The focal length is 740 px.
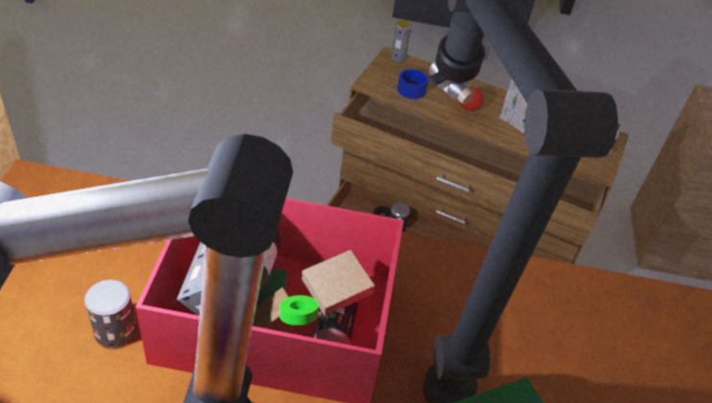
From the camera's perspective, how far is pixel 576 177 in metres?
2.338

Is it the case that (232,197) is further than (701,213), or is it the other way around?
(701,213)

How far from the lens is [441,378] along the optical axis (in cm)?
123.1

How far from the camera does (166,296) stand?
4.382ft

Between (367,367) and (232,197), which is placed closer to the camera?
(232,197)

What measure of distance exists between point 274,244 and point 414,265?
318mm

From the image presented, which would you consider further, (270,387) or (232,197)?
(270,387)

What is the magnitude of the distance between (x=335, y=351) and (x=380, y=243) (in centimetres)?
30.1

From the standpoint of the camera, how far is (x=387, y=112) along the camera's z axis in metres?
2.471

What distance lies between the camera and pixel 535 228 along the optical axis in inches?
36.32

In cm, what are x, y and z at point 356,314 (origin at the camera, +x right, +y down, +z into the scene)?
(0.2, 21.9, 142.9)

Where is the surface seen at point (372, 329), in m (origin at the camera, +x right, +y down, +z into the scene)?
(0.031, 0.243, 1.409)

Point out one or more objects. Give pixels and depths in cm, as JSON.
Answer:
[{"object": "can", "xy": [111, 313], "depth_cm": 125.5}, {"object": "box", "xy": [337, 282], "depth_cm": 135.5}]

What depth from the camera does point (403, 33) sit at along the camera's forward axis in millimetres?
2371

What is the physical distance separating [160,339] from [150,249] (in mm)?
292

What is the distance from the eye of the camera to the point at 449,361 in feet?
3.974

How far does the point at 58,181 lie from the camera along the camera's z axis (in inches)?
62.93

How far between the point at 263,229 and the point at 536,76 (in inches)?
14.29
